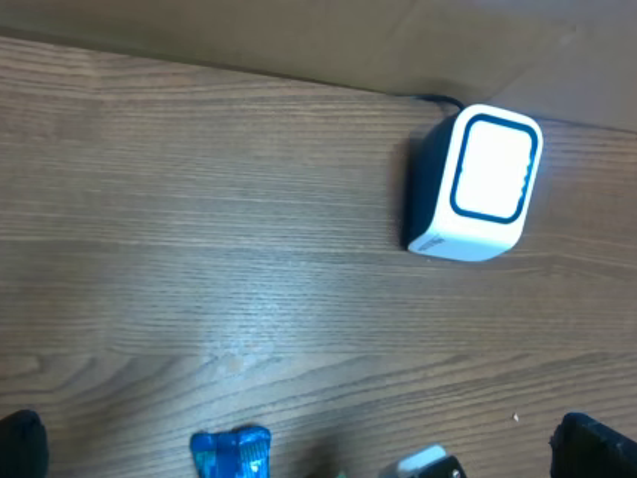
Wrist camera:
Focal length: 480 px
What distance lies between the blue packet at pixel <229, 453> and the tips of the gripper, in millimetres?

Roughly 296 mm

